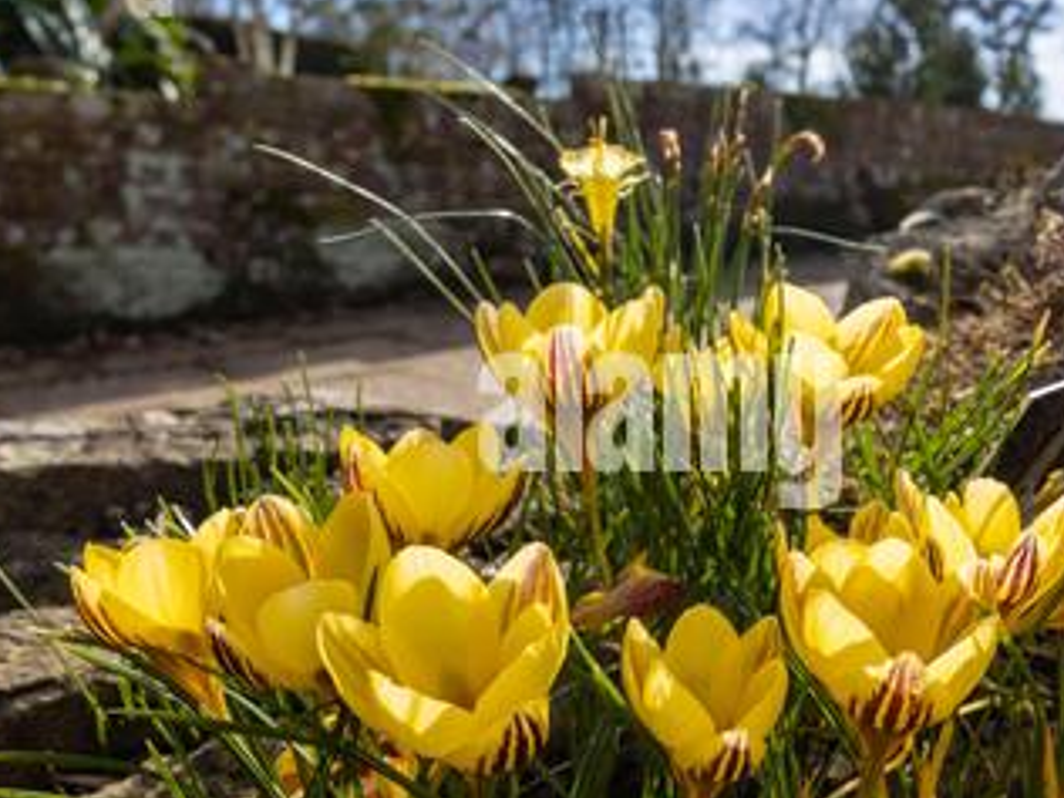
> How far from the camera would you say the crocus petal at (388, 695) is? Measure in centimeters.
29 centimeters
